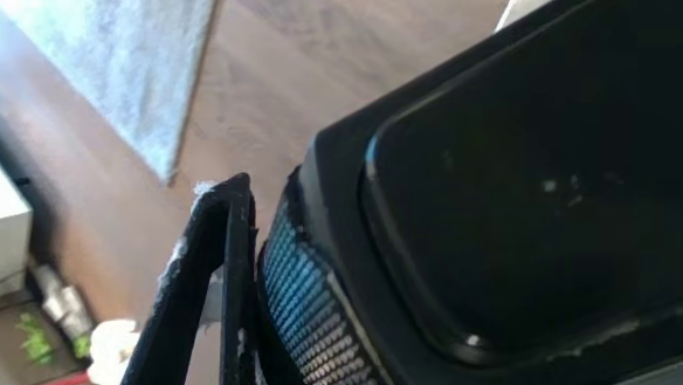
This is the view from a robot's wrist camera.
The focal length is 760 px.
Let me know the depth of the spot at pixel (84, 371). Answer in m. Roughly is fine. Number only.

2.6

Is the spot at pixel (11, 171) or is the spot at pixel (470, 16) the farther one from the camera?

spot at pixel (11, 171)

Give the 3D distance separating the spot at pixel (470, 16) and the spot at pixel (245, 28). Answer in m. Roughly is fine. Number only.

0.6

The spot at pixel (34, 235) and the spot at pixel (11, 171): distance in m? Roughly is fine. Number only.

0.3

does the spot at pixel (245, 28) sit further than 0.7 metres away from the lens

yes

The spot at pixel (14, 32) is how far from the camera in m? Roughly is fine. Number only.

2.5

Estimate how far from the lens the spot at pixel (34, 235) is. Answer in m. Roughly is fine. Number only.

2.8

